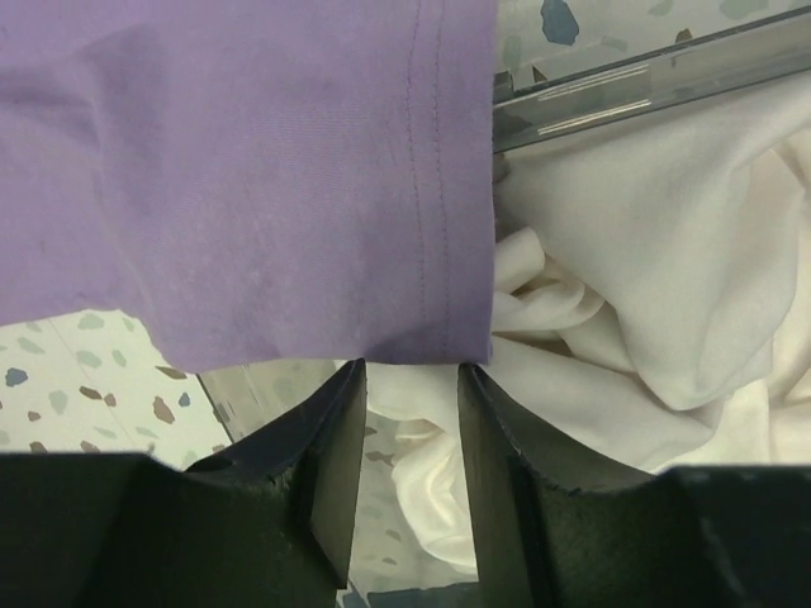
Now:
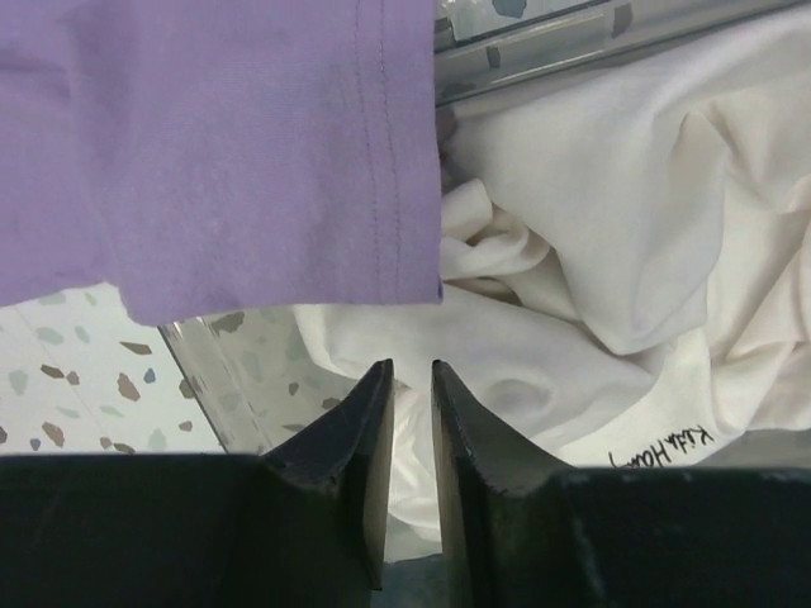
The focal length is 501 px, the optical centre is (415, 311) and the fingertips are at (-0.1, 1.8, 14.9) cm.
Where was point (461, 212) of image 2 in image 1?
[512, 263]
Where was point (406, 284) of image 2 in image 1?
[454, 341]
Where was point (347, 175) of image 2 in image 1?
[394, 234]
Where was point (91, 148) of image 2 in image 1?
[124, 193]
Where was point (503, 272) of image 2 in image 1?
[556, 327]
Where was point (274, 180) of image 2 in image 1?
[317, 235]
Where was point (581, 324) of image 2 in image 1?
[635, 376]
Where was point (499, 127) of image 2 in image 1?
[556, 176]
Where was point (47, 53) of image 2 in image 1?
[69, 87]
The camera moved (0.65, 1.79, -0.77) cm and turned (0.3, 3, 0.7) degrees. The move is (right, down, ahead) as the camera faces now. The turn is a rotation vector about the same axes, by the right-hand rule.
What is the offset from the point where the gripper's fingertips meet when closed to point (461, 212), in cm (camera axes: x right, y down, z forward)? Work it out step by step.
Same point in image 1: (512, 263)
Lens distortion: small
With the camera's turn undone = (512, 263) rotated by (-0.3, -3, -0.7) degrees = (484, 265)
Shift in y = 265 - 212 = 53 px
Pixels from centre = 265 - 311 = -46 px
Depth = (focal length * move down - pixels from centre * move ahead) / shift = (501 * 1.79 - (-46) * (-0.77)) / 53 = (896.79 - 35.42) / 53 = 861.37 / 53 = 16.3 cm
Right of the camera = (x - centre x) * depth / focal length = (461 - 415) * 16.3 / 501 = 1.5 cm
Down from the camera = (y - centre y) * depth / focal length = (212 - 311) * 16.3 / 501 = -3.2 cm
From the fingertips = (right, down, depth) - fingertips = (1.5, -3.2, 16.3) - (-0.1, 1.8, 14.9) = (1.6, -5.0, 1.4) cm
Would closing now pinch that exact spot? no
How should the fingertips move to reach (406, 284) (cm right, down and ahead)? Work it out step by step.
Same point in image 1: (454, 341)
Lens distortion: small
With the camera's turn undone = (454, 341) rotated by (-0.3, -3, -0.7) degrees = (428, 343)
Shift in y = 343 - 284 = 59 px
Pixels from centre = 343 - 311 = 32 px
Depth = (focal length * move down - pixels from centre * move ahead) / shift = (501 * 1.79 - 32 * (-0.77)) / 59 = (896.79 - (-24.64)) / 59 = 921.43 / 59 = 15.6 cm
Right of the camera = (x - centre x) * depth / focal length = (406 - 415) * 15.6 / 501 = -0.3 cm
Down from the camera = (y - centre y) * depth / focal length = (284 - 311) * 15.6 / 501 = -0.8 cm
From the fingertips = (right, down, depth) - fingertips = (-0.3, -0.8, 15.6) - (-0.1, 1.8, 14.9) = (-0.2, -2.6, 0.7) cm
Would closing now pinch that exact spot? no
